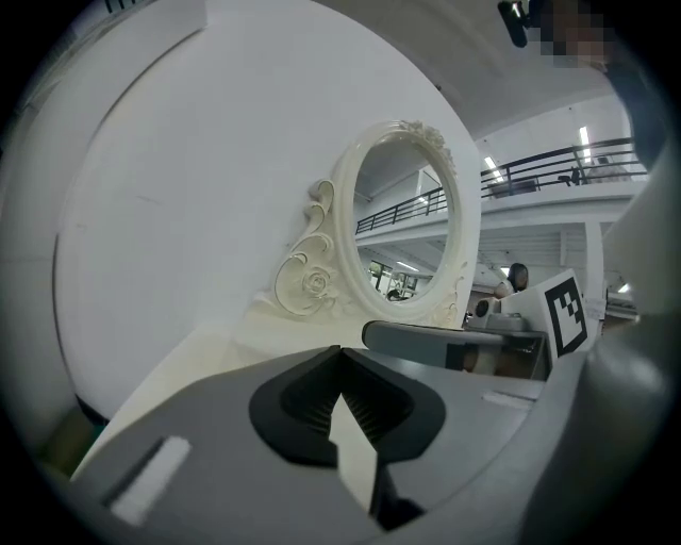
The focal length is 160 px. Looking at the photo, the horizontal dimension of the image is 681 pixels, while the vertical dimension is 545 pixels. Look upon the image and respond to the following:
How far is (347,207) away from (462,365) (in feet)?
1.142

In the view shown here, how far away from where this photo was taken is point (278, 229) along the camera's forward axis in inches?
13.77

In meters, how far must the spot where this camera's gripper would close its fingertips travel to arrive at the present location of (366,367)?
0.033

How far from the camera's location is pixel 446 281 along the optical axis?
0.522 metres

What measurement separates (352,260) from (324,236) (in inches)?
3.32

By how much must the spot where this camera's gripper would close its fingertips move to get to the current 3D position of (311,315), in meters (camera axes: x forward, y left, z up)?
(0.244, 0.073, -0.047)

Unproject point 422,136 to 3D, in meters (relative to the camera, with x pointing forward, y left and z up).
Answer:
(0.433, -0.296, 0.479)

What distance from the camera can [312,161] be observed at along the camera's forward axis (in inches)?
14.26

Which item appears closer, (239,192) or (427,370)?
(427,370)

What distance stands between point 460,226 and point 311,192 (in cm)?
57.2

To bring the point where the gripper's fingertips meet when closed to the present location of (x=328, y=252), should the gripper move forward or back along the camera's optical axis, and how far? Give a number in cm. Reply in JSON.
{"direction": "forward", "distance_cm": 24.6}

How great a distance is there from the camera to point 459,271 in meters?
0.535

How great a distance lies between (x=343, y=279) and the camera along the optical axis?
375mm

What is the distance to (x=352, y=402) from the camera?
8.9 centimetres

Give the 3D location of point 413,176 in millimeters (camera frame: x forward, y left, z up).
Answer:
(529, -281, 364)

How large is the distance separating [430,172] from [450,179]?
0.282 ft

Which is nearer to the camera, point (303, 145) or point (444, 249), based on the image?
point (303, 145)

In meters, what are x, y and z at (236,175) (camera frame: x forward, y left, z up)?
(0.301, 0.238, 0.223)

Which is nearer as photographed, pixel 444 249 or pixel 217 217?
pixel 217 217

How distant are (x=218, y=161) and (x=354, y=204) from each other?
1.161 ft

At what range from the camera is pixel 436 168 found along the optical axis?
51.7 cm

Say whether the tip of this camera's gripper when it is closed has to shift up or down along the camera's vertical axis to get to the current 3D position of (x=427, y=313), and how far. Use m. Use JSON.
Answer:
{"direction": "down", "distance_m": 0.085}

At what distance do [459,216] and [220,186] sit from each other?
785mm

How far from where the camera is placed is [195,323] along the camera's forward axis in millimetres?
287

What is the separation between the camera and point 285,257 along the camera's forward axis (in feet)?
1.057

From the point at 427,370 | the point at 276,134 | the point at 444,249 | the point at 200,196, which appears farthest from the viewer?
the point at 444,249

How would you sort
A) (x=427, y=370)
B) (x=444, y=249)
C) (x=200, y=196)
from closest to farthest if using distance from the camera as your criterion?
(x=427, y=370), (x=200, y=196), (x=444, y=249)
